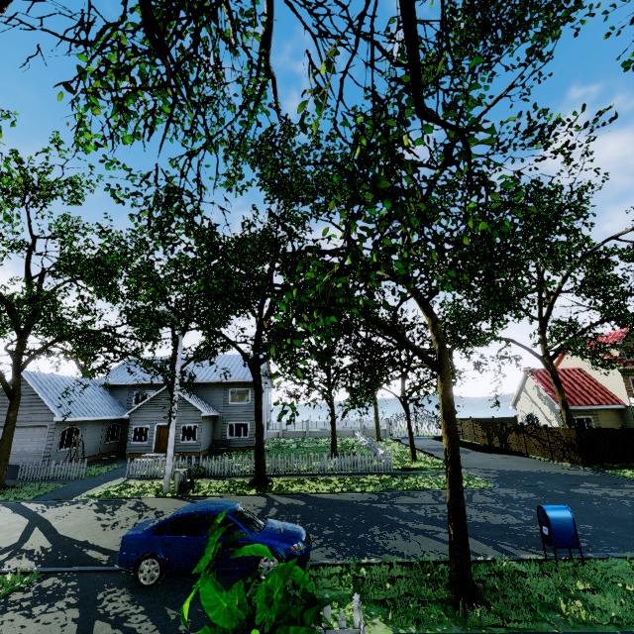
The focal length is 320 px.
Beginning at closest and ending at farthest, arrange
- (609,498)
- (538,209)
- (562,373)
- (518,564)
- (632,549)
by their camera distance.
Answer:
(538,209) < (518,564) < (632,549) < (609,498) < (562,373)

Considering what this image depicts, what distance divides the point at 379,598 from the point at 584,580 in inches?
182

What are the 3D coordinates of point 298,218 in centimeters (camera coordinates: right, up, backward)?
(-75, 402, -1292)

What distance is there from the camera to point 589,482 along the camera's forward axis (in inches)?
614

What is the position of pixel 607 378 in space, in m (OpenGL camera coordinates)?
(24.68, -5.26, -26.91)

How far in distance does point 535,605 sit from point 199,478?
16.6m

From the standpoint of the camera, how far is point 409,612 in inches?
238

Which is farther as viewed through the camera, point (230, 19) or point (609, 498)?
point (609, 498)

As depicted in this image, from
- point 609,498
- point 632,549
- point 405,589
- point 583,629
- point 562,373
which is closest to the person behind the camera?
point 583,629

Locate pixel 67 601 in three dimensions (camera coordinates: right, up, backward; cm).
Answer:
(-522, -597, -664)

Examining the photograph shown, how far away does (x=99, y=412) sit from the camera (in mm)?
25594

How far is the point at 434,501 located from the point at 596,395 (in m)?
22.5

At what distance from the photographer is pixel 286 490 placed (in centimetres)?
1516

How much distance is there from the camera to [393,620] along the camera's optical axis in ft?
19.0

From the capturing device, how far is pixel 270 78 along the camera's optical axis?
23.6 ft

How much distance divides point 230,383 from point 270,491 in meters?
16.0

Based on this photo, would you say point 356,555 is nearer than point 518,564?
No

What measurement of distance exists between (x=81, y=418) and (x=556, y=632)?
91.6 ft

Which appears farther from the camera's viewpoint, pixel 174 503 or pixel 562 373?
pixel 562 373

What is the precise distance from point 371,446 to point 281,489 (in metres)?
12.7

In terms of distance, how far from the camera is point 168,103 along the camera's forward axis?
14.8 ft

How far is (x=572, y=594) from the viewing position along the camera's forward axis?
6.54 m

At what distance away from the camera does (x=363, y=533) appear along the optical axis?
10.1m
